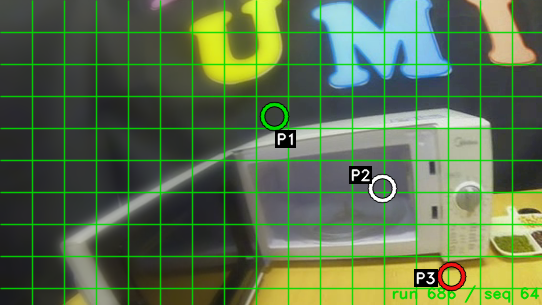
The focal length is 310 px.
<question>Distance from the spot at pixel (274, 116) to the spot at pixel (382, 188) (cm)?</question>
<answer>54.3 centimeters</answer>
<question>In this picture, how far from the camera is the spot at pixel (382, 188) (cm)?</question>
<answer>44.1 centimeters</answer>
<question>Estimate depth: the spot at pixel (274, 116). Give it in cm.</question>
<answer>93.0 centimeters</answer>
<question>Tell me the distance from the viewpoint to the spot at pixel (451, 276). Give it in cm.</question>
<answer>35.5 centimeters</answer>
